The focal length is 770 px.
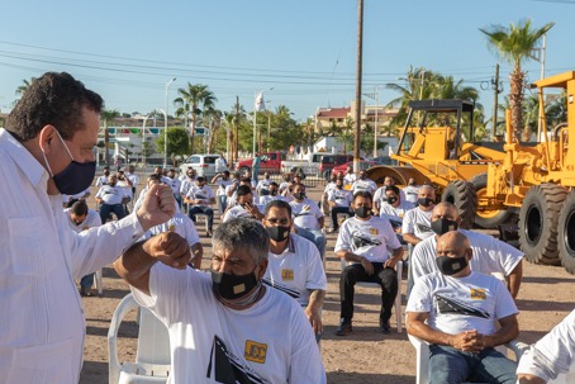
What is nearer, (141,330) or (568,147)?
(141,330)

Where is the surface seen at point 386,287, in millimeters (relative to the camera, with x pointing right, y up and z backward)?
(1024, -1001, -8311)

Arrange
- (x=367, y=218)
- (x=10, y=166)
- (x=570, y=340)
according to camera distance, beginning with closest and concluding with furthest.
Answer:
(x=10, y=166) → (x=570, y=340) → (x=367, y=218)

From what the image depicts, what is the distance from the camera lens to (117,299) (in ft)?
31.3

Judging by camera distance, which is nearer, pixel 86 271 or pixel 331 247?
pixel 86 271

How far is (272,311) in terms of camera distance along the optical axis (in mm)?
3273

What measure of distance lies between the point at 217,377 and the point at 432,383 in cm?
189

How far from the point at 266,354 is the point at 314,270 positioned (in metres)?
3.05

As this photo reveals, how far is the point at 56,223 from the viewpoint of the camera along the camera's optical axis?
205 centimetres

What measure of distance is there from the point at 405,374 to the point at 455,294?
69.0 inches

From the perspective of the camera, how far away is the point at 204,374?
314 centimetres

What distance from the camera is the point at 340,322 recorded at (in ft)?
28.5

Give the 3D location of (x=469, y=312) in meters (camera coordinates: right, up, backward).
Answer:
(1.14, -0.77, -5.13)

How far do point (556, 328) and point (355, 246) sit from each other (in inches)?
196

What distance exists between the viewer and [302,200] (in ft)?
42.0

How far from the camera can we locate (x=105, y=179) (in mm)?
19115

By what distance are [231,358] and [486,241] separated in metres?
4.13

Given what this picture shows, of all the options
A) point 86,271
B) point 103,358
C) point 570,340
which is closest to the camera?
point 86,271

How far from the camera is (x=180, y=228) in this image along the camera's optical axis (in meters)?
7.40

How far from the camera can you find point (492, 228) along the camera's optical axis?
1762 centimetres

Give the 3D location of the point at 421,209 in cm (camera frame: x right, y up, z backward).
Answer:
(152, -21, -930)

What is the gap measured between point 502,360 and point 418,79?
47606 mm

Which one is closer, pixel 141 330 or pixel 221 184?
pixel 141 330
